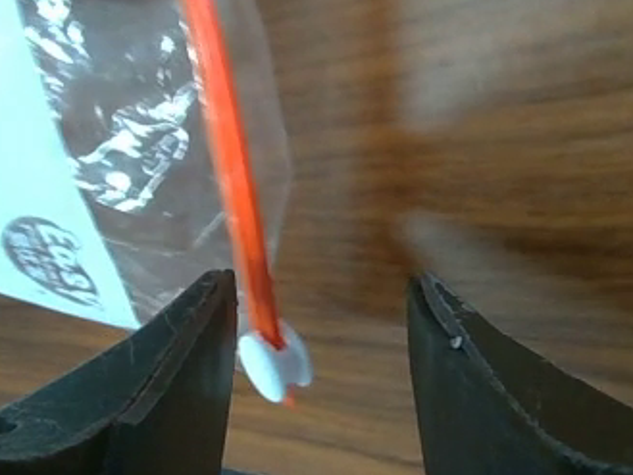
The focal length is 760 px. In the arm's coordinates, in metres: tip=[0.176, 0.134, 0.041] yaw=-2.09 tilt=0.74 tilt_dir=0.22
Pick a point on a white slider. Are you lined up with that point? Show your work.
White slider: at (272, 366)
Going straight down, the gripper lands at: (392, 231)
Error right in the image ≈ -0.009 m
Error up in the image ≈ -0.019 m
Image right, in the arm's axes = (cos(yaw), sin(yaw)) = (cos(-2.09), sin(-2.09)) = (-0.496, -0.868)
Image up, in the arm's axes = (-sin(yaw), cos(yaw)) = (0.868, -0.496)
Move = error right · image right + error up · image up = -0.009 · (-0.496, -0.868) + (-0.019) · (0.868, -0.496) = (-0.012, 0.017) m
Goal = tip + move = (0.176, 0.134) + (-0.012, 0.017) = (0.164, 0.151) m
Distance to move = √((-0.012)² + 0.017²) = 0.021 m
Lined up (within 0.02 m)? 0.021 ≥ 0.02, so no
